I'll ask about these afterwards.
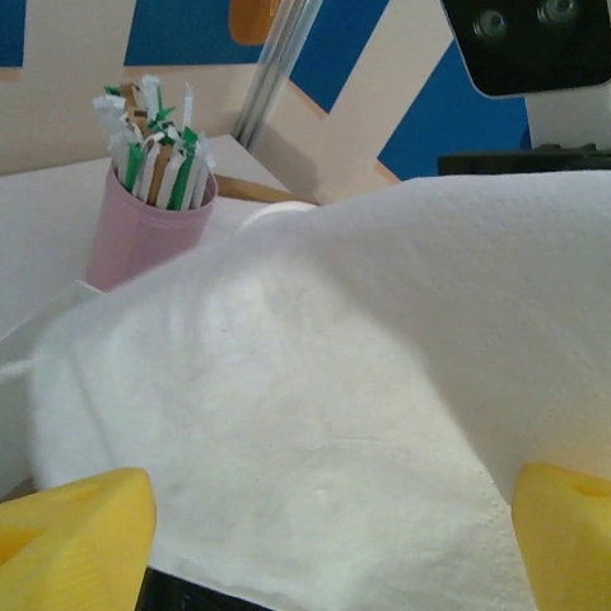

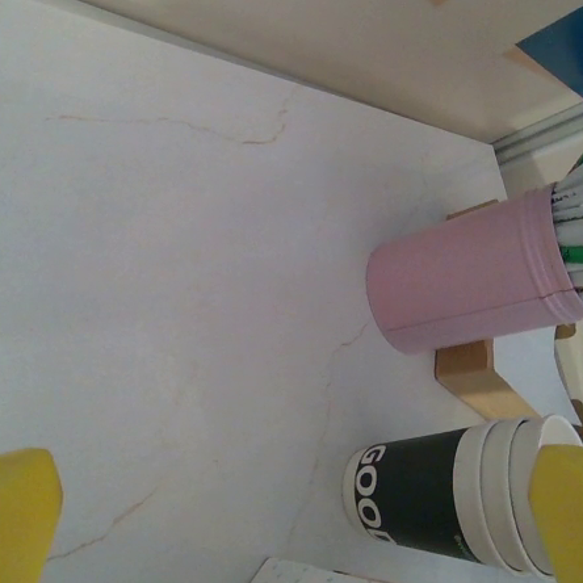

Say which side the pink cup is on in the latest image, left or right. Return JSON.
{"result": "right"}

